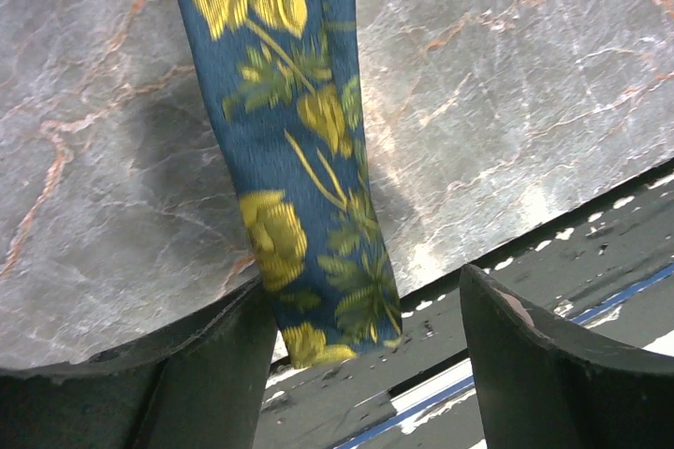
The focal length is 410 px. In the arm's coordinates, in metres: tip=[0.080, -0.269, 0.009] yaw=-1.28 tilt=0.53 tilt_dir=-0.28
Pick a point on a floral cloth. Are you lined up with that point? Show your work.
Floral cloth: pixel (273, 47)
Where the gripper would land: (367, 276)
Offset right in the image ≈ -0.027 m
Offset up in the image ≈ 0.078 m
Image right, in the arm's axes = (cos(yaw), sin(yaw)) = (cos(-1.28), sin(-1.28)) = (0.287, -0.958)
Image up, in the arm's axes = (-sin(yaw), cos(yaw)) = (0.958, 0.287)
Move = offset right × image right + offset up × image up = -0.027 × (0.287, -0.958) + 0.078 × (0.958, 0.287) = (0.067, 0.048) m
New position = tip + move = (0.080, -0.269) + (0.067, 0.048) = (0.147, -0.221) m
Length of the move = √(0.067² + 0.048²) = 0.082 m
Lined up (within 0.02 m)? 0.082 ≥ 0.02, so no
